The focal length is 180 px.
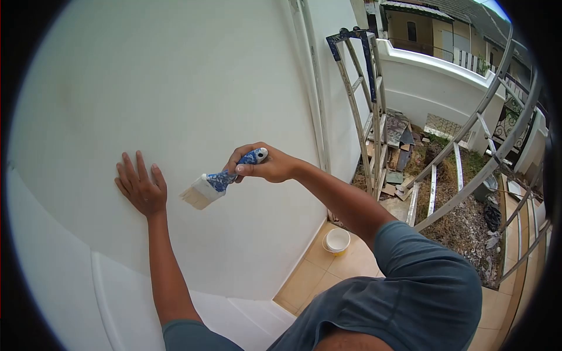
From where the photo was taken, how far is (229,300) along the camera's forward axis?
0.709 metres

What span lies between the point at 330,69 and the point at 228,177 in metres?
0.860

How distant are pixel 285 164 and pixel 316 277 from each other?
4.393 feet

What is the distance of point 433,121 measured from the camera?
9.656 ft

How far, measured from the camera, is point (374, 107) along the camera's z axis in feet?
2.665

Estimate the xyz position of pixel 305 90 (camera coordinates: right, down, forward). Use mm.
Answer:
(103, -383, 714)

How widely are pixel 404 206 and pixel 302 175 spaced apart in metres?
1.707

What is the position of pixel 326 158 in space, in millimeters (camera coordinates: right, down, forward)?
(265, -121, 1043)

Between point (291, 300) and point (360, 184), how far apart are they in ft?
4.569

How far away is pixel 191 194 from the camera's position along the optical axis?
33.8 cm

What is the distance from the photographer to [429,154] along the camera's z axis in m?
1.474

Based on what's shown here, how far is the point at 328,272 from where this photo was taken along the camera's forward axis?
4.397ft

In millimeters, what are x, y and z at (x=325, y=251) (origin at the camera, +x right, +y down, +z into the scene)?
(355, 597, 1376)

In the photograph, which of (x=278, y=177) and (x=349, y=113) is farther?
(x=349, y=113)

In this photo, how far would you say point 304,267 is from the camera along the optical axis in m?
1.358

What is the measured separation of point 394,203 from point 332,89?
4.401 feet

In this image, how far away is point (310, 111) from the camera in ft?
2.593

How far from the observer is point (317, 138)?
0.899m

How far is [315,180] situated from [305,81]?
0.533 meters
